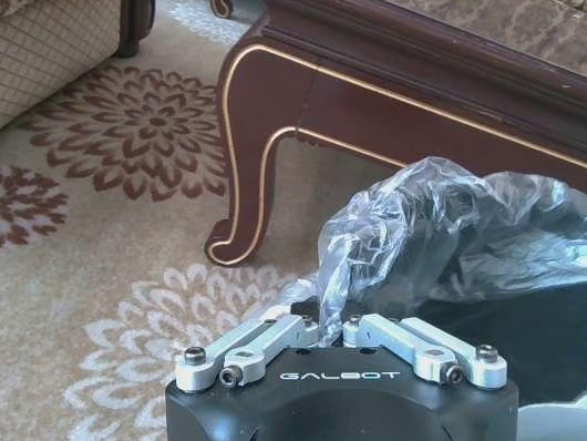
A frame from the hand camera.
Prompt: Is the point at 160,79 set back farther from the camera than the point at 72,68?
Response: Yes.

Prompt: I want to know how far the point at 371,342 is from the camera. Give it in metres. Roughly is fine. Reply in plain English.
Response: The camera's distance to the point at 371,342 comes out to 0.17 m.

Prompt: Say how far the point at 127,233 is from the point at 13,26. Give it in metres. Roughly is fine. Reply in plain English.
Response: Taking depth into account, the point at 127,233 and the point at 13,26 are 0.40 m apart.

